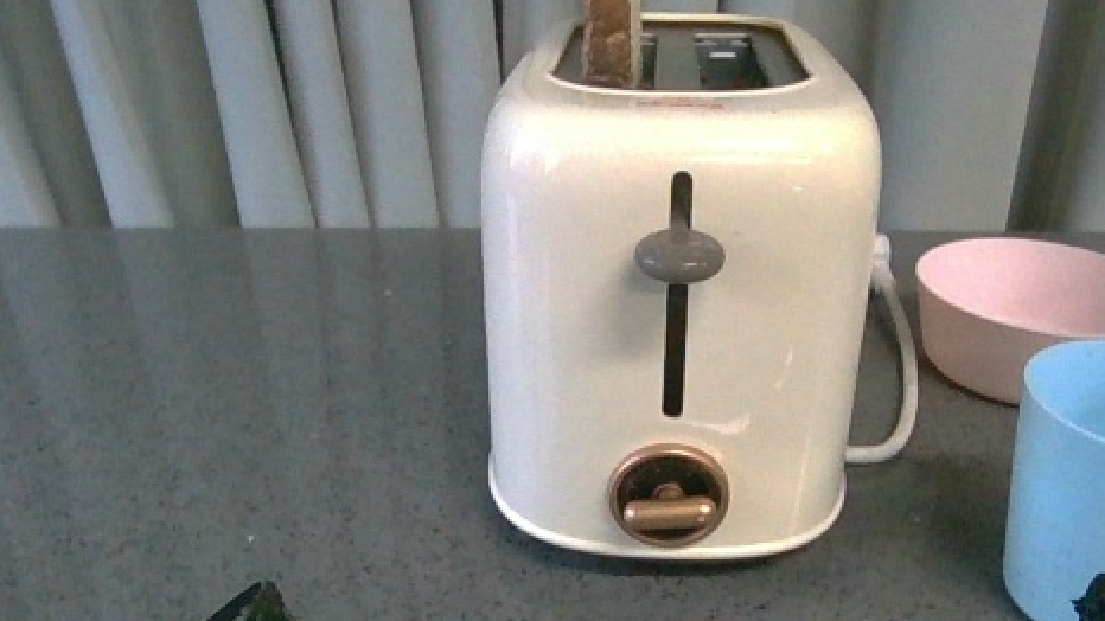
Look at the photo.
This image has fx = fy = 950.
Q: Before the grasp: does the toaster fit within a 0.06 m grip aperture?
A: nope
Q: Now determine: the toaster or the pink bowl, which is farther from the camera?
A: The pink bowl.
